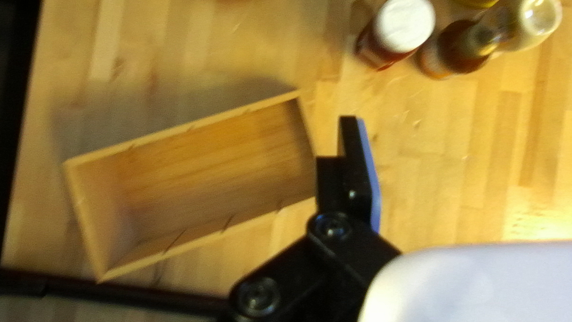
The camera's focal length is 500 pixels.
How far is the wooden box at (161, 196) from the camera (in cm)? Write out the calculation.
True span ≈ 26.8 cm
Endpoints: (79, 222), (312, 151)
Span in the image = √((312 - 79)² + (222 - 151)²) = 244 px
Distance = focal length · true span / span in the image = 500 · 26.8 / 244 = 54.9 cm
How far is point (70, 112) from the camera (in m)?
0.619
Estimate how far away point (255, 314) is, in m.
0.091
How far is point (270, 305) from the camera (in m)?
0.093
